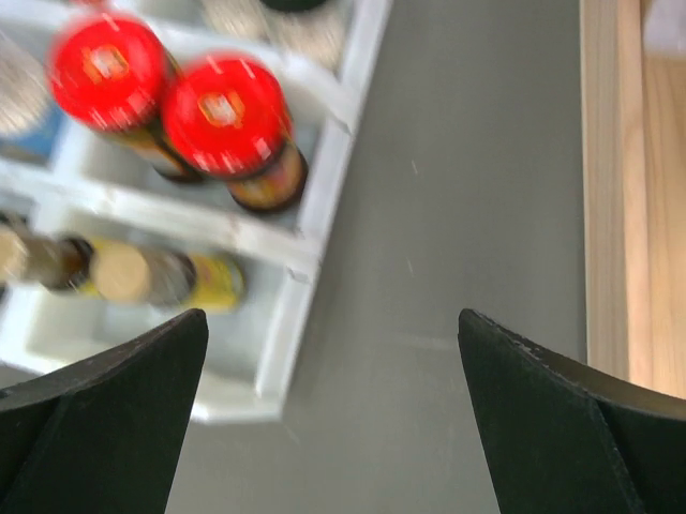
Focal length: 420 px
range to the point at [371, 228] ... 14.0 in.
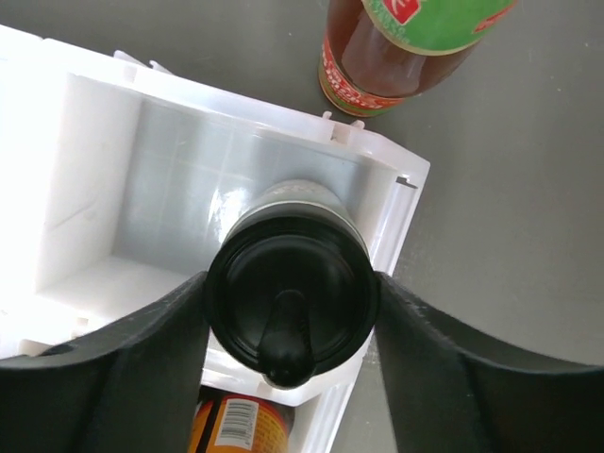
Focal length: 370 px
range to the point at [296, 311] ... 4.1 in.
